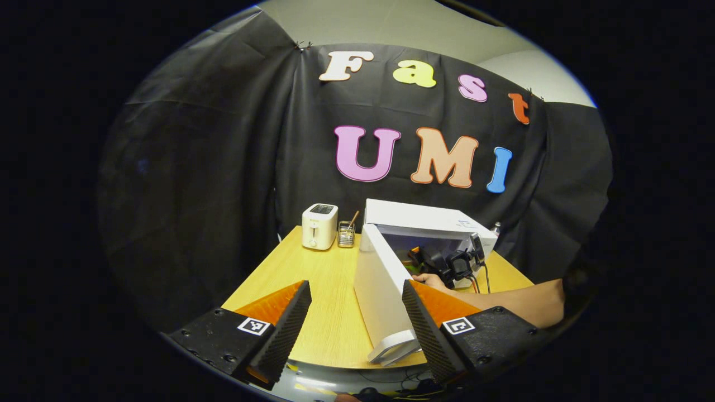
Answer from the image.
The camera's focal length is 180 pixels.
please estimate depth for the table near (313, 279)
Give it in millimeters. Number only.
492
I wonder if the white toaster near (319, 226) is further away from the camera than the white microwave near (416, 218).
Yes.
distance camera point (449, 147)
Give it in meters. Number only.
0.741
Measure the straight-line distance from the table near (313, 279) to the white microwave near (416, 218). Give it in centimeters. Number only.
36.8
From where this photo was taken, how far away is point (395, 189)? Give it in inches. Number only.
32.5
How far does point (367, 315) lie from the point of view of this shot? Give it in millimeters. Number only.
320
